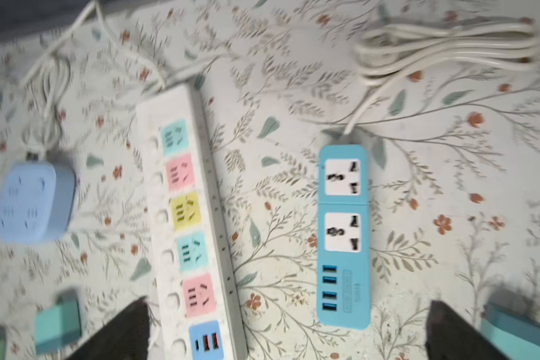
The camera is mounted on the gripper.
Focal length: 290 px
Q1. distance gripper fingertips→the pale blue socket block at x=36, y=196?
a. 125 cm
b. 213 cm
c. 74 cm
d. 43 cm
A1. d

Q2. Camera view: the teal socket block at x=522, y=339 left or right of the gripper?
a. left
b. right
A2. b

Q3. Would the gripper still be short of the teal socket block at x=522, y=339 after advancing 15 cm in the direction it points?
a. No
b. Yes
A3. a

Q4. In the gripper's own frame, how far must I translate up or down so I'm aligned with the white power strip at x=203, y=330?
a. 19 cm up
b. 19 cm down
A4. b

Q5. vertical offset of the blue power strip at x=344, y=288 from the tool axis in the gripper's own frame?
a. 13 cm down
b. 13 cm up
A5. a

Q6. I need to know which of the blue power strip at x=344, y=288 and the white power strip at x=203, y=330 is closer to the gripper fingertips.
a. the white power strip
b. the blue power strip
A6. b

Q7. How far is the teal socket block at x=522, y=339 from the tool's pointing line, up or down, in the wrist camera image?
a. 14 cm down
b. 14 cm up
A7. a

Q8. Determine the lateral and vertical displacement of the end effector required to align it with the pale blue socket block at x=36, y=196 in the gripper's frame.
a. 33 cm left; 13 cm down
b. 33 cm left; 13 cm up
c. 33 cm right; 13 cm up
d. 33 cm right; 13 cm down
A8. a

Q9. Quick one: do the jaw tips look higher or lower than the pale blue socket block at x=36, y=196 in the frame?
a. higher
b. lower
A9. b

